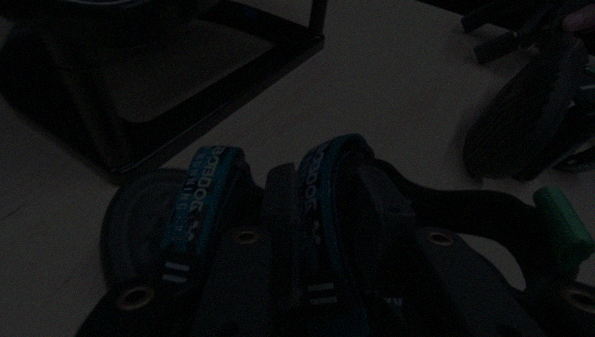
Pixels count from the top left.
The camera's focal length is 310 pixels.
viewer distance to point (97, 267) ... 0.159 m.
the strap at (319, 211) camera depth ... 0.095 m.
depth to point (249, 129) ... 0.243 m.
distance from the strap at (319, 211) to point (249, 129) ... 0.161 m.
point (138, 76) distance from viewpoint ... 0.271 m.
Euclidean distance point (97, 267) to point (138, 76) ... 0.179 m.
